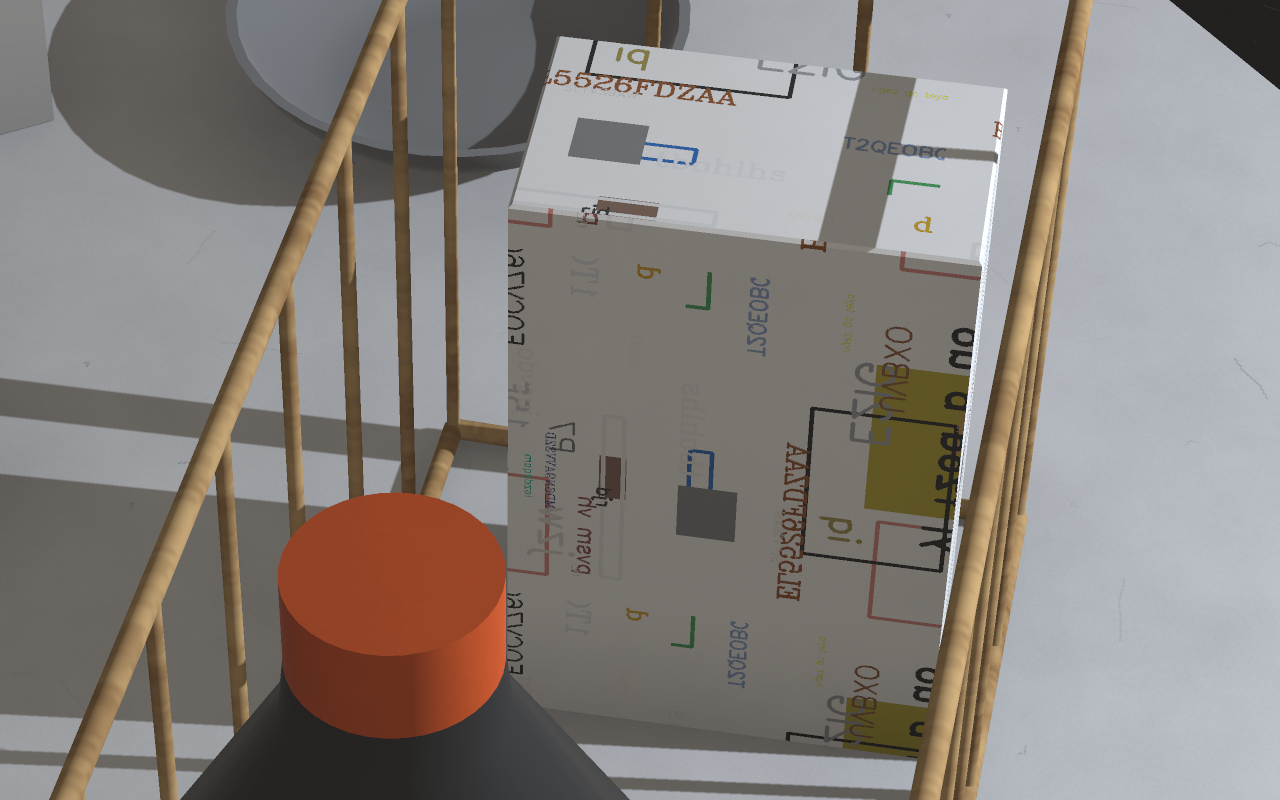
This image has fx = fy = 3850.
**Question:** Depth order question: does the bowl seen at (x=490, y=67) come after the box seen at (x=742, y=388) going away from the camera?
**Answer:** yes

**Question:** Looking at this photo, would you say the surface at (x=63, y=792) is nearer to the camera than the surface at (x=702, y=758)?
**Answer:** yes

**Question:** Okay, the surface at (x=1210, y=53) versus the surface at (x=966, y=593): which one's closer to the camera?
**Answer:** surface at (x=966, y=593)

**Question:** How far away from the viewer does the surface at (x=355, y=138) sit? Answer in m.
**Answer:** 1.016

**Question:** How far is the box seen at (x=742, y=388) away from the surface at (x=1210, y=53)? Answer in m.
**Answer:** 0.319

